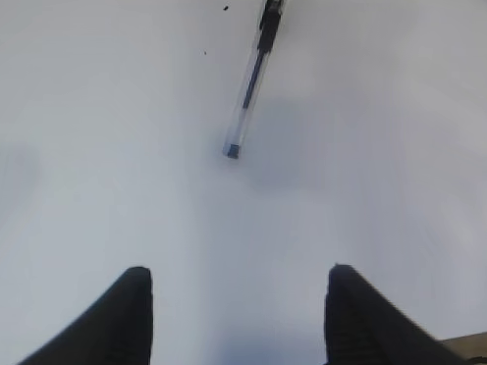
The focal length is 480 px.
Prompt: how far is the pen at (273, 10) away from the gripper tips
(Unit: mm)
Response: 279 millimetres

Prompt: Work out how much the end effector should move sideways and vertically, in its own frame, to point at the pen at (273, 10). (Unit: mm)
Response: 27 millimetres to the right; 57 millimetres up

